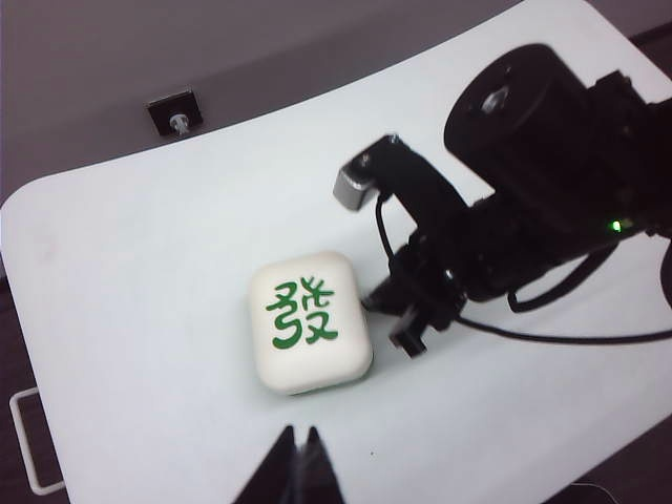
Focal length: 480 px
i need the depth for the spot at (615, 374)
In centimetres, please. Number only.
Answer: 40.8
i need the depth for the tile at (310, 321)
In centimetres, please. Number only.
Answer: 37.0
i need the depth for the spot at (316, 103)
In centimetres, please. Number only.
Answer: 52.8
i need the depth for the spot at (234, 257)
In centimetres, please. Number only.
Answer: 44.7
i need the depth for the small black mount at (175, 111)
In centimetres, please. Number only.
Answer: 90.0
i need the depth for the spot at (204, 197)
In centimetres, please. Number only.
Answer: 47.2
